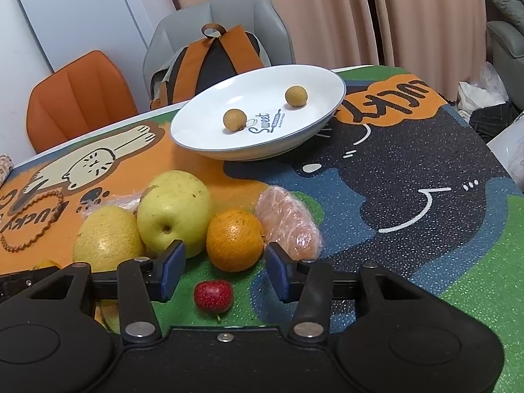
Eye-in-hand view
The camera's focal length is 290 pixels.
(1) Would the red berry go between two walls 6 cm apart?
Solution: Yep
